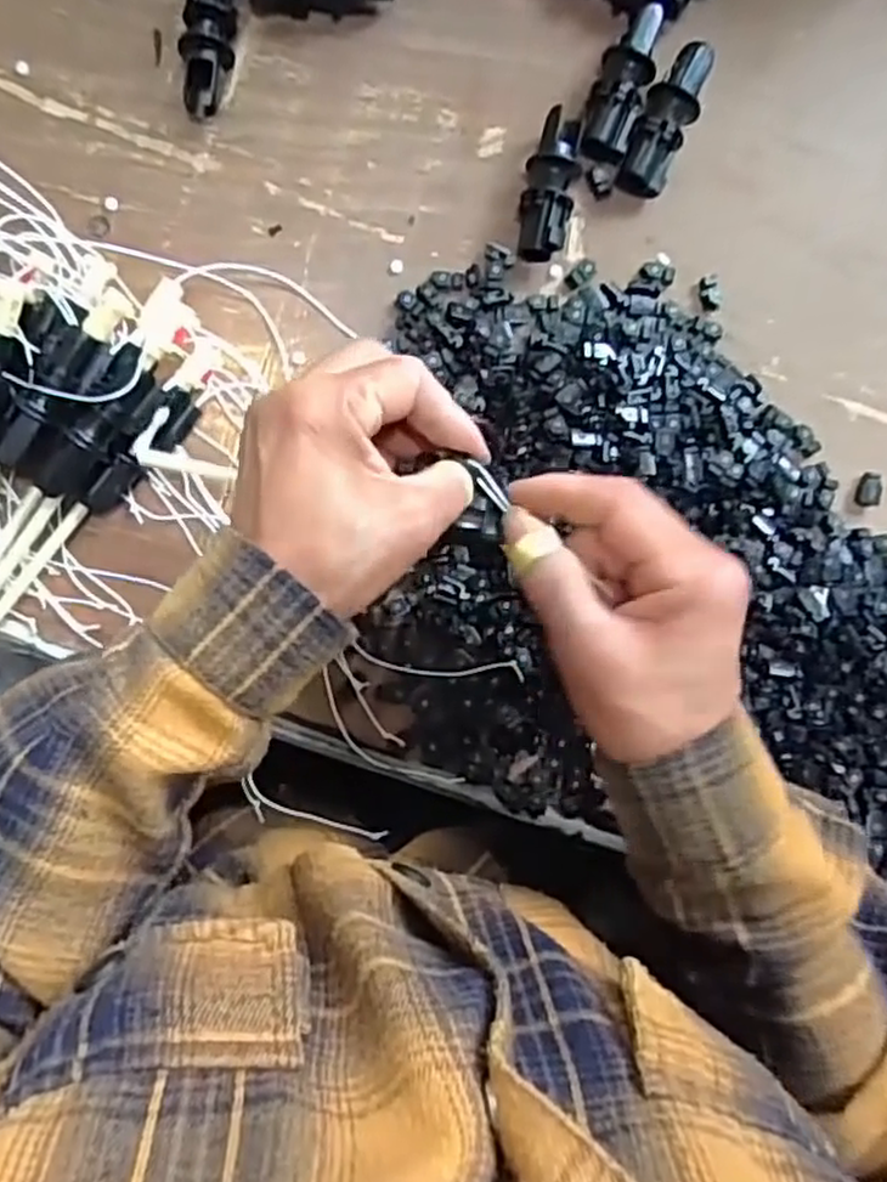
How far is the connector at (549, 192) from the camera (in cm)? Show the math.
Edges: (562, 107), (526, 261)
Actual span ≈ 7.3 cm
Apparent span = √((562 − 526)² + (261 − 107)²) = 158 px
Focal length ≈ 850 px
Distance from the camera = focal length × actual span / apparent span = 850 × 7.3 / 158 = 39.3 cm
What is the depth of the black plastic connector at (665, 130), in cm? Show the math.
Edges: (698, 40), (636, 197)
Actual span ≈ 7.8 cm
Apparent span = √((698 − 636)² + (197 − 40)²) = 169 px
Distance from the camera = focal length × actual span / apparent span = 850 × 7.8 / 169 = 39.2 cm
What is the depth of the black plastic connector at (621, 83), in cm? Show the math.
Edges: (652, 3), (595, 163)
Actual span ≈ 7.9 cm
Apparent span = √((652 − 595)² + (163 − 3)²) = 170 px
Distance from the camera = focal length × actual span / apparent span = 850 × 7.9 / 170 = 39.5 cm
